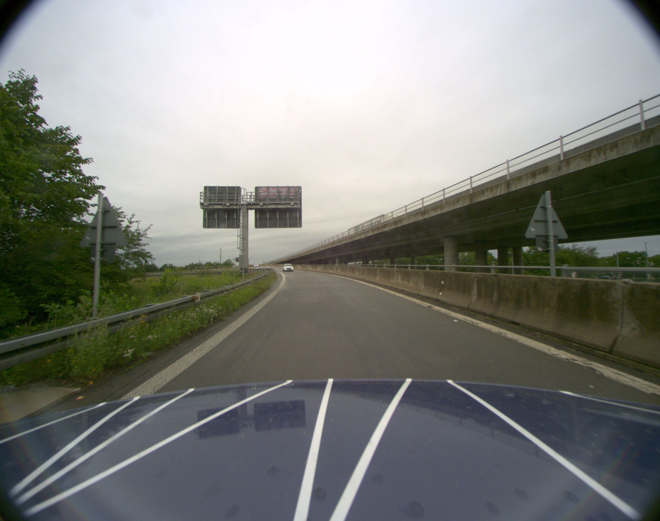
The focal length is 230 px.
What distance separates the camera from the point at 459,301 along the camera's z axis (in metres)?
6.71

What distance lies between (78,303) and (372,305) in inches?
338

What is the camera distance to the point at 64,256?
5.31m

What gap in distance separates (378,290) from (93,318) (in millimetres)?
11366

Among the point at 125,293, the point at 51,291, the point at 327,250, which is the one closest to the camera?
the point at 51,291

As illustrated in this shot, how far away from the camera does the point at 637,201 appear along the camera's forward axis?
34.4 ft

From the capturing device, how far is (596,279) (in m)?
4.53

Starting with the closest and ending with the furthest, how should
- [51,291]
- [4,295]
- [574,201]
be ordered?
[4,295]
[51,291]
[574,201]

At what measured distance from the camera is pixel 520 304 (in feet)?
15.5

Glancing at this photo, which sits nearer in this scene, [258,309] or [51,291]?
[51,291]

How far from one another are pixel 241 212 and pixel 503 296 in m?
21.2

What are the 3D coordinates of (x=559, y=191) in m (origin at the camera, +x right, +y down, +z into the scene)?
(11.74, -3.68, 11.92)

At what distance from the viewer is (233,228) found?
23.4 meters

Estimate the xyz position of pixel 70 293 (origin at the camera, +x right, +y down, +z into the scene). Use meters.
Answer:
(-6.25, 0.72, 5.55)

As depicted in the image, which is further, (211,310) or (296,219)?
(296,219)

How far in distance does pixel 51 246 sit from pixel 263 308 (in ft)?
18.4

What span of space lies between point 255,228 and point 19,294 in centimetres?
1884

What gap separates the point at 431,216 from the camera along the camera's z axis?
17963mm

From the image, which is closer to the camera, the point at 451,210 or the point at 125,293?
the point at 125,293

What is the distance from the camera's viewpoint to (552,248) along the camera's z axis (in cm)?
514

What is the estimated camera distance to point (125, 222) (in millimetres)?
6650

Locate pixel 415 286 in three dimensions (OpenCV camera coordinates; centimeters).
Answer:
(354, 98, 977)

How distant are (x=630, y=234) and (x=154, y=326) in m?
34.6
